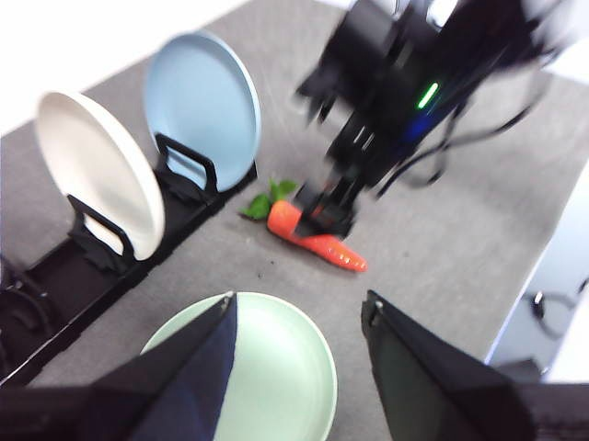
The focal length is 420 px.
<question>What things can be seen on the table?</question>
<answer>Plates, a black rack and a toy carrot</answer>
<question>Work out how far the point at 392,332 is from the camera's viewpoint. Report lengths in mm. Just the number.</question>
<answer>102</answer>
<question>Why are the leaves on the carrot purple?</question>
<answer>The leaves on the carrot are green, not purple.</answer>
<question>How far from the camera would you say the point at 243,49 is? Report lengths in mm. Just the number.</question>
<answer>853</answer>
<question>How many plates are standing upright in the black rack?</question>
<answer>Two plates</answer>
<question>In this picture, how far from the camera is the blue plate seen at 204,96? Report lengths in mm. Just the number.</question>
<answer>548</answer>
